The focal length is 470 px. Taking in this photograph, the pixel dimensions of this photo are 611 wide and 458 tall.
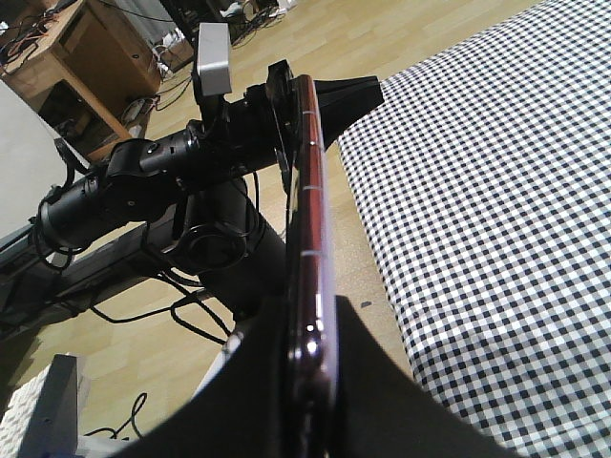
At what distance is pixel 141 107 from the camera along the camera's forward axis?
11.048 ft

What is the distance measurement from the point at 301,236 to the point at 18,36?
10.990 ft

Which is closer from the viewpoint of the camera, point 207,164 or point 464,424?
point 464,424

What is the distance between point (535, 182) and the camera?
812 mm

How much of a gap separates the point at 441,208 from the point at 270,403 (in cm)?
82.3

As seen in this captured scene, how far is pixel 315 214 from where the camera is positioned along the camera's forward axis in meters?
0.125

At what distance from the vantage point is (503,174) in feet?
2.805

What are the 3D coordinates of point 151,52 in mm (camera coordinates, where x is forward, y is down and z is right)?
(3652, -1248, -1184)

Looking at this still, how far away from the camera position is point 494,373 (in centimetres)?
63.9

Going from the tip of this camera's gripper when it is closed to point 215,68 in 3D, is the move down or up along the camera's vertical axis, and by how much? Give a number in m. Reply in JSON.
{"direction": "up", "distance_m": 0.134}

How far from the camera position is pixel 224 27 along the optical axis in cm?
35.7

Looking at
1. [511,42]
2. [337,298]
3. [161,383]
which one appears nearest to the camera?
[337,298]

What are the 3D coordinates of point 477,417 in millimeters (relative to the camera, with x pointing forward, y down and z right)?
(614, 263, 222)

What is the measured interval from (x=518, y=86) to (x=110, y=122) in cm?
235.6

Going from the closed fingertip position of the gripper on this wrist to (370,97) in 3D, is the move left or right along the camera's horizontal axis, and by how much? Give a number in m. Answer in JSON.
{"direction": "right", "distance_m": 0.054}

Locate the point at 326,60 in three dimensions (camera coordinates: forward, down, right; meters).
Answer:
(2.588, -0.840, 0.118)

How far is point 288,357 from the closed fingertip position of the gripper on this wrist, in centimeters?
3.2

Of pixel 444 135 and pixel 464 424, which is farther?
pixel 444 135

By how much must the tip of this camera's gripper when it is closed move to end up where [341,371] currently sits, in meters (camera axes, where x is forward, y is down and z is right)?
(-0.037, -0.002, 0.006)

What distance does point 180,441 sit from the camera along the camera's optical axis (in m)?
0.061

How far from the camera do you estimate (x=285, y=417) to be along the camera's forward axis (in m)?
0.088

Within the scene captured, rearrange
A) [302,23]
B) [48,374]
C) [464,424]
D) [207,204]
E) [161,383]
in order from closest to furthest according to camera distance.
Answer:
[464,424] → [48,374] → [207,204] → [161,383] → [302,23]

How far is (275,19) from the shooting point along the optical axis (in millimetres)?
3352

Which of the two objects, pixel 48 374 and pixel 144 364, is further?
pixel 144 364

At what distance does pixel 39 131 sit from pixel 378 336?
2196mm

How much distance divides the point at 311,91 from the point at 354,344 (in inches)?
5.81

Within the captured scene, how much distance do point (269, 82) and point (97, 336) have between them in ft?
6.006
